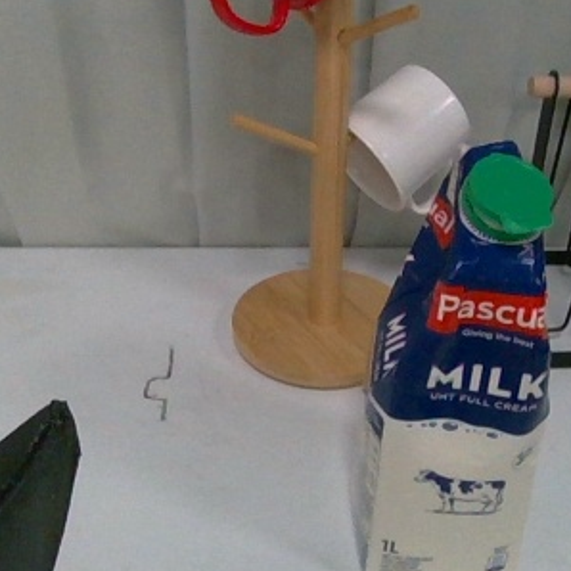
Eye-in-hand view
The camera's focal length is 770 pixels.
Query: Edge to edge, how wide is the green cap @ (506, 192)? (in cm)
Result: approx. 3.1cm
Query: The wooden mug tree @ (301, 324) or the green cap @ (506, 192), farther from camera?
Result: the wooden mug tree
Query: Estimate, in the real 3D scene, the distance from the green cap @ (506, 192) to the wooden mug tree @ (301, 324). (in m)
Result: approx. 0.277m
